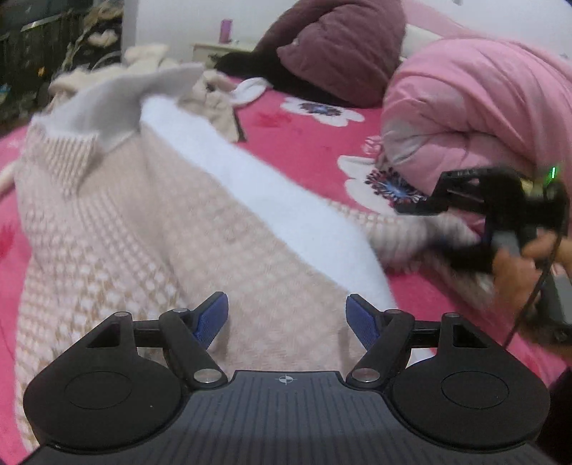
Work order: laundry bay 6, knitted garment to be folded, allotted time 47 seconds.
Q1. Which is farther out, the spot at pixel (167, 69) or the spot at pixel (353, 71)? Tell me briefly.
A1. The spot at pixel (353, 71) is farther.

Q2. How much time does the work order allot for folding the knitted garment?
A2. The work order allots 47 seconds.

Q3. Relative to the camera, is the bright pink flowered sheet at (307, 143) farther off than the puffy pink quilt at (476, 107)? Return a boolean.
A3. True

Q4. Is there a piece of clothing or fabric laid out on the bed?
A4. Yes, a garment is spread out across the bed.

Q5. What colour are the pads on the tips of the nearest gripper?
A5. Blue

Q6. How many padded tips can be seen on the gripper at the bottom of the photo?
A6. There are two padded tips.

